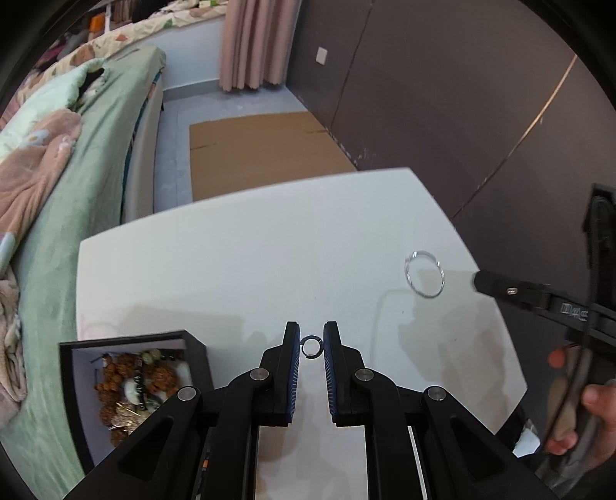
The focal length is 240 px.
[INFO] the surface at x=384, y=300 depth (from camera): 21 cm
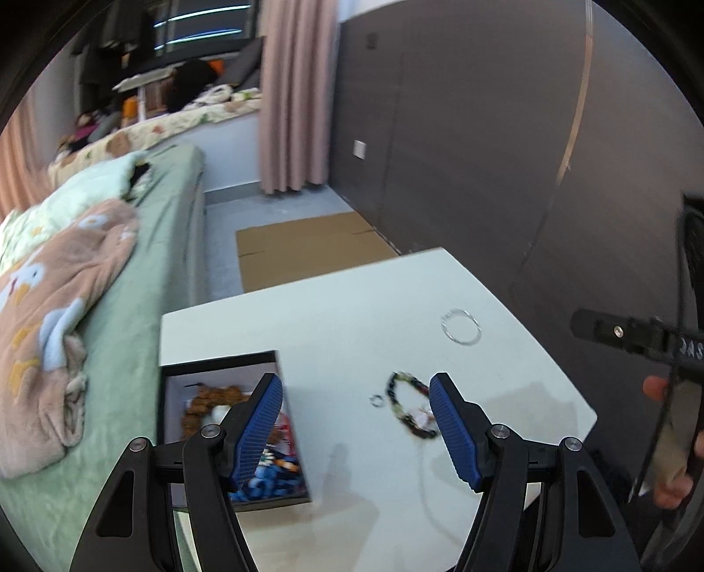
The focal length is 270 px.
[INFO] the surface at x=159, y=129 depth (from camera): 97 cm
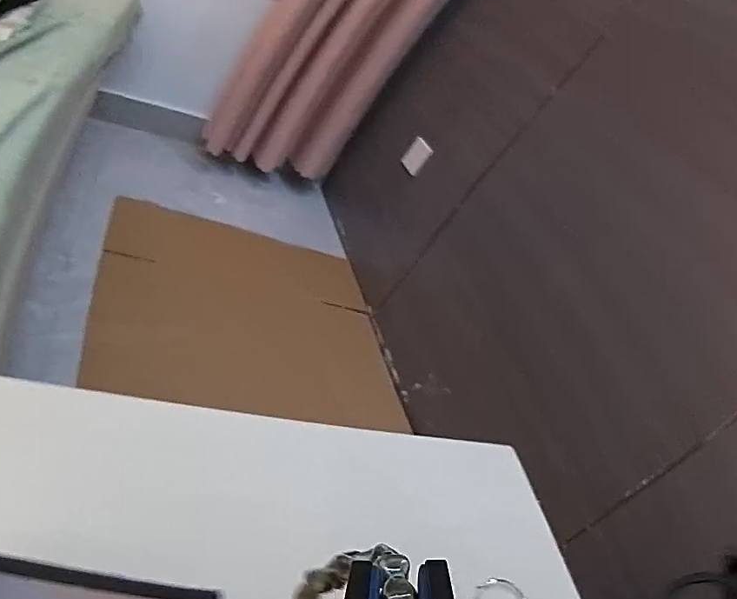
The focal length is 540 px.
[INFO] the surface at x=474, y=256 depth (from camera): 111 cm
